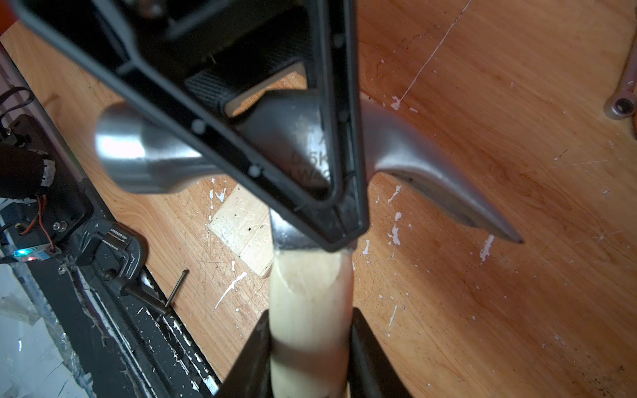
The spot at pixel x=421, y=57 appears at a camera distance of 28 centimeters.
The spot at pixel x=76, y=332 appears at a camera distance of 27 centimeters.
The spot at pixel x=564, y=177 appears at a camera distance of 23 centimeters.
